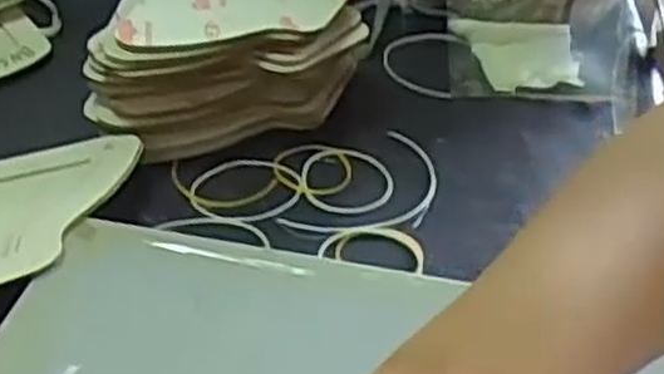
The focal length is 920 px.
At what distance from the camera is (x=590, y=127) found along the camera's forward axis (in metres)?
0.59

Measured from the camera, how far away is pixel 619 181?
26.3 centimetres

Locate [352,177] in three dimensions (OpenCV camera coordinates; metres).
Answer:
(0.011, -0.005, 0.517)

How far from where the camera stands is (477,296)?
0.769ft

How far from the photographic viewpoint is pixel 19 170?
489mm

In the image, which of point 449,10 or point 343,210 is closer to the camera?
point 343,210

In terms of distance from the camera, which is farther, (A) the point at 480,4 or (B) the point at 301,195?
(A) the point at 480,4

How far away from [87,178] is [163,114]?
0.07 metres

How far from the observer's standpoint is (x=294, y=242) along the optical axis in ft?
1.55

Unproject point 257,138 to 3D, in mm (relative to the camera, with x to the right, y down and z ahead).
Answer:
(-43, -28, 537)

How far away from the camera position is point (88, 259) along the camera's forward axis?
41.7cm

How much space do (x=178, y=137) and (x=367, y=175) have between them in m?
0.11

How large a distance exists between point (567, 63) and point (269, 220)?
251 millimetres

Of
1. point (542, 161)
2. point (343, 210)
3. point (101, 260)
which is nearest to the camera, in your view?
point (101, 260)

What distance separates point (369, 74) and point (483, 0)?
90 millimetres

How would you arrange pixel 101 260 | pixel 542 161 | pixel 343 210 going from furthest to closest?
pixel 542 161 > pixel 343 210 > pixel 101 260

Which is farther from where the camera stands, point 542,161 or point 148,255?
point 542,161

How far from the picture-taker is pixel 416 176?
1.713ft

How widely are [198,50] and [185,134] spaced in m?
0.05

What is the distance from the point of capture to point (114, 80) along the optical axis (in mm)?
500

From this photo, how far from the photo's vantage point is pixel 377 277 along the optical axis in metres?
0.42

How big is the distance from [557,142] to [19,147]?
0.32m

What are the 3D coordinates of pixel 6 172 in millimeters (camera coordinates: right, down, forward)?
(-174, -8, 488)
